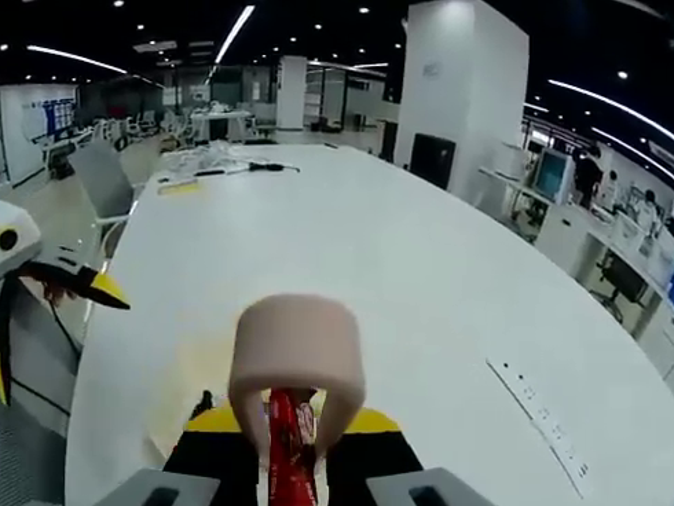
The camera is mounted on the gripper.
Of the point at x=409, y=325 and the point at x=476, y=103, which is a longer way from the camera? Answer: the point at x=476, y=103
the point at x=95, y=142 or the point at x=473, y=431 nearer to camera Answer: the point at x=473, y=431
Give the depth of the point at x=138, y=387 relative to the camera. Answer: 10.2 inches
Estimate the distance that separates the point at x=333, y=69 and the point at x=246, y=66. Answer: 77.0 inches
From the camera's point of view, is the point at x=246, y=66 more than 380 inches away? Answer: nope
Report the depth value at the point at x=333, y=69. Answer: 223.7 inches
